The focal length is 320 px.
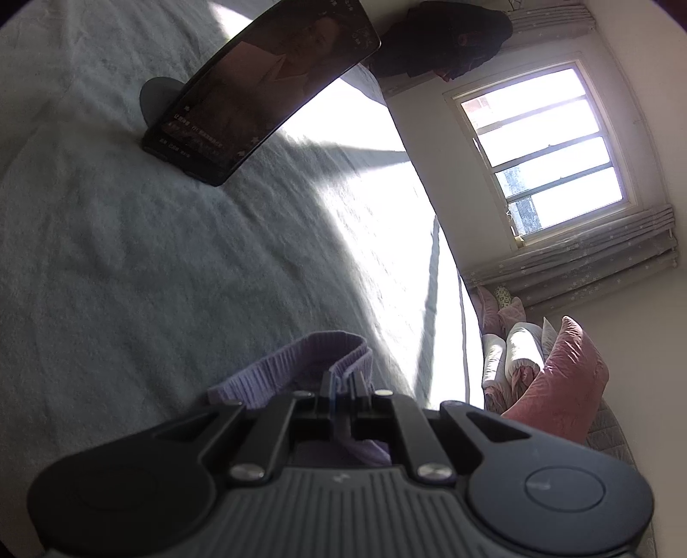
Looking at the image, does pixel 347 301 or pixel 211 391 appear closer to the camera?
pixel 211 391

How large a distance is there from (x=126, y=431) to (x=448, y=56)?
99.51 inches

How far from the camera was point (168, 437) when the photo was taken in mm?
73

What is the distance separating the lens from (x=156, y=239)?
0.146 m

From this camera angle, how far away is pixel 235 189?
0.226 meters

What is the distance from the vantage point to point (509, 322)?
1837 mm

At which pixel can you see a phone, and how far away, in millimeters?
(262,90), 169 millimeters

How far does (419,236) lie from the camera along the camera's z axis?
85.2 cm

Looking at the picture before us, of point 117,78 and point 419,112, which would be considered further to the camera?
point 419,112

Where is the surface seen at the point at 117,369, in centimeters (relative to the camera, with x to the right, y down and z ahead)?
(-9.2, 2.7, 10.7)

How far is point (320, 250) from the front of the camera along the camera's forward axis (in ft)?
1.006

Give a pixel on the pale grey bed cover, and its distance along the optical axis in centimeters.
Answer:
(129, 266), 12.5 centimeters

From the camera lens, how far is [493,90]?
2.007 m

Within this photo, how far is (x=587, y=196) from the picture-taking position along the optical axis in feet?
6.960

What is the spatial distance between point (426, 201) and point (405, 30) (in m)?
1.413

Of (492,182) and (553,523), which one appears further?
(492,182)

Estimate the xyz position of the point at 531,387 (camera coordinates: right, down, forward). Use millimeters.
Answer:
(717, 317, 1028)

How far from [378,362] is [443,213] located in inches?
94.64

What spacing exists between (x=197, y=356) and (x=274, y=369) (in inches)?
2.02
